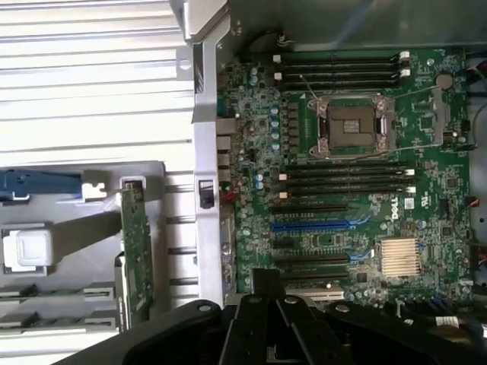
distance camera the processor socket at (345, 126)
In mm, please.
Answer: The processor socket at (345, 126) appears at a camera distance of 356 mm.
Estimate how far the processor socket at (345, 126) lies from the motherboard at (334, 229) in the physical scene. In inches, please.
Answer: The distance of the motherboard at (334, 229) from the processor socket at (345, 126) is about 4.9 in.
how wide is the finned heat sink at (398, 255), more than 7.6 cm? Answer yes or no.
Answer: no
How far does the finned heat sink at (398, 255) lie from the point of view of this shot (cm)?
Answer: Along the camera's viewing axis, the finned heat sink at (398, 255) is 35.0 cm out.
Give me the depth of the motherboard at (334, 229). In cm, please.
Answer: The motherboard at (334, 229) lies at roughly 36.0 cm from the camera.
